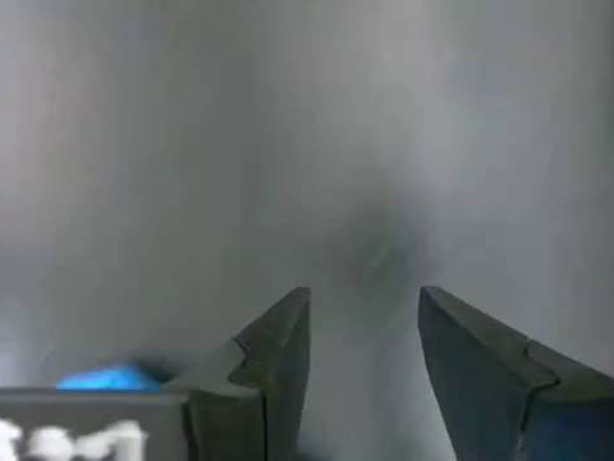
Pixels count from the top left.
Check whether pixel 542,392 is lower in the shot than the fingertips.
yes
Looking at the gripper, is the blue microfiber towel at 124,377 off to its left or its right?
left
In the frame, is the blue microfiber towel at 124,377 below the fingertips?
yes
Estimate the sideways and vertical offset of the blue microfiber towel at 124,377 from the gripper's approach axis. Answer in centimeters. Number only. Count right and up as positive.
-12.3, -10.1
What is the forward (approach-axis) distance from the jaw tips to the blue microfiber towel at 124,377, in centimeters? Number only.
9.2
